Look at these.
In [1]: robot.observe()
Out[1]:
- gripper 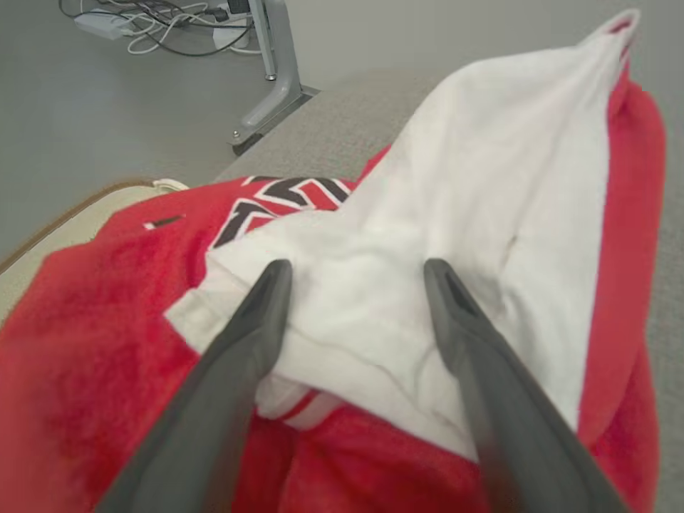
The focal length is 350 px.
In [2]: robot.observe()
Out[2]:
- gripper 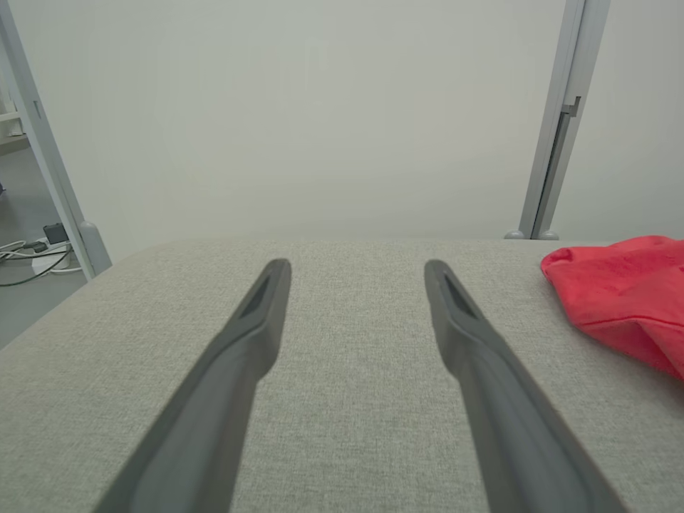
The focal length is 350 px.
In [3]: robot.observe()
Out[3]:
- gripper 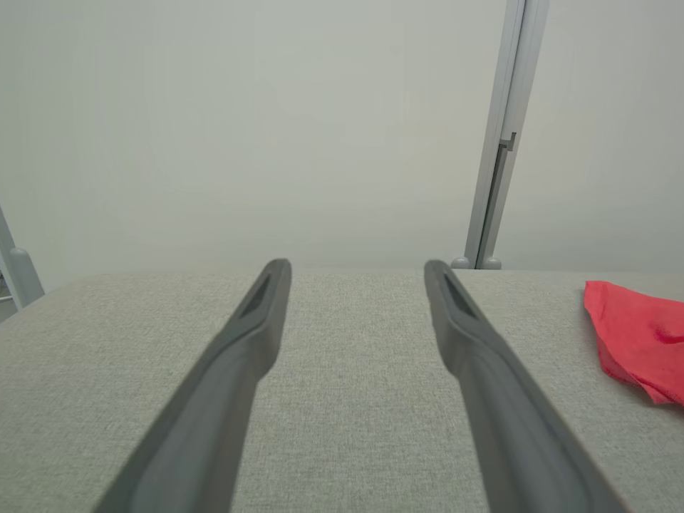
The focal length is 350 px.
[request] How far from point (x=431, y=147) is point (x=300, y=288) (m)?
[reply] 0.395
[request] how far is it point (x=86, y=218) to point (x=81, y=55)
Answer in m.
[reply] 0.308
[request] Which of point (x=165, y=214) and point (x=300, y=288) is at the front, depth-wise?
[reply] point (x=300, y=288)
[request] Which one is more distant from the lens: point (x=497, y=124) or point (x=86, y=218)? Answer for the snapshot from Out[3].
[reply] point (x=86, y=218)
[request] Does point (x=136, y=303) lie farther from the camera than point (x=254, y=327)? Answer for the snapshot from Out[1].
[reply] Yes.
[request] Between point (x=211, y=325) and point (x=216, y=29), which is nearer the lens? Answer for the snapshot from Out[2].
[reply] point (x=211, y=325)
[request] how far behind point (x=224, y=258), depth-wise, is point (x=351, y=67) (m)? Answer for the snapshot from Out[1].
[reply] 0.509
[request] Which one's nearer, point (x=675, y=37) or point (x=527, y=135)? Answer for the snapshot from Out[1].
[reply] point (x=527, y=135)
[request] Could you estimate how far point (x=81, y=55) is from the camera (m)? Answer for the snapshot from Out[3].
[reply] 0.594
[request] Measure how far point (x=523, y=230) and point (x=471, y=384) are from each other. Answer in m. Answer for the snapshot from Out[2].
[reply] 0.715
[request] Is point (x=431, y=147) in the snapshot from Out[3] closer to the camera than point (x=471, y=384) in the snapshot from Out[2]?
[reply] No.
